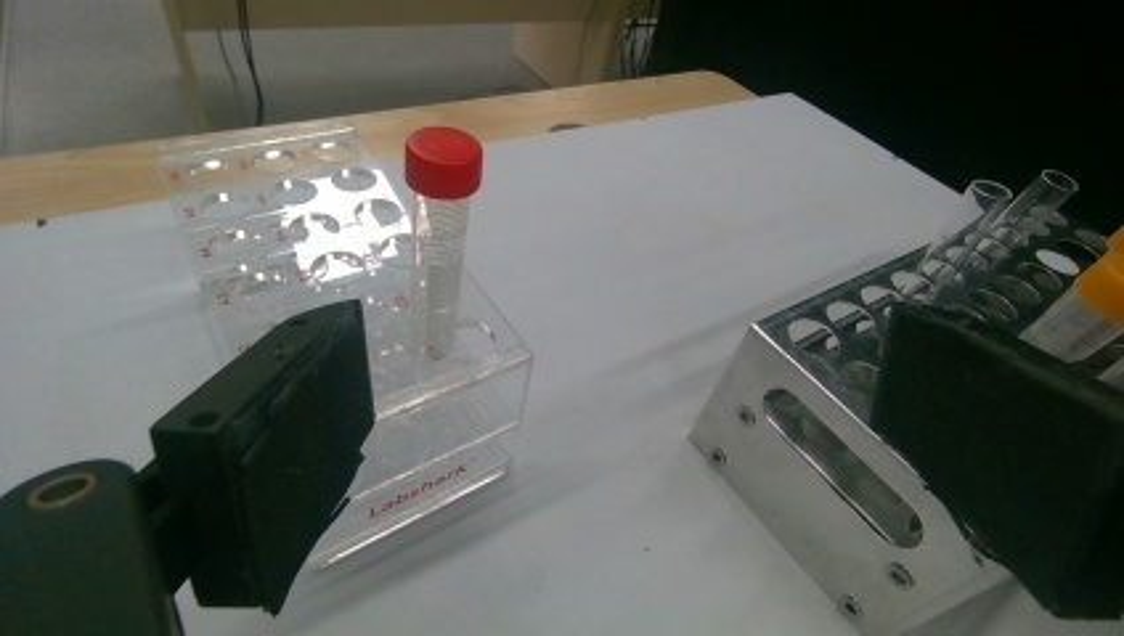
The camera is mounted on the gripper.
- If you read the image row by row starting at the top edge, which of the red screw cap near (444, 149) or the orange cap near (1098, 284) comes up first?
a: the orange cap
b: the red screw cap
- b
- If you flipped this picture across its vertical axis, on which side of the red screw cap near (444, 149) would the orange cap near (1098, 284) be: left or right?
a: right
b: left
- b
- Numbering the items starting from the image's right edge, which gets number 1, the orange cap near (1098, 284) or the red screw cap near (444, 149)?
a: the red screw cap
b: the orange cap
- b
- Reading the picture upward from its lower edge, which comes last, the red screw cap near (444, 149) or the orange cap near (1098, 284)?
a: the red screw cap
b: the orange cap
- a
